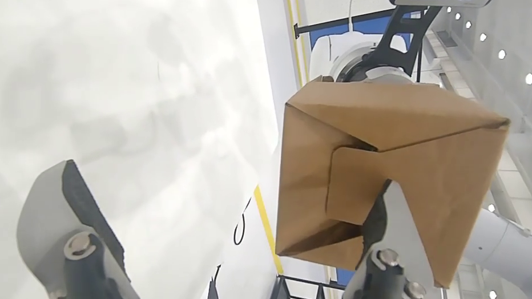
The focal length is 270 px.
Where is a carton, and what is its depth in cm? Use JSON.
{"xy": [403, 148], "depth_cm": 11.4}
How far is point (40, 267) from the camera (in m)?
0.075
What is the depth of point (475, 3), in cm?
16.9
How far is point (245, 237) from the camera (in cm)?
194.3
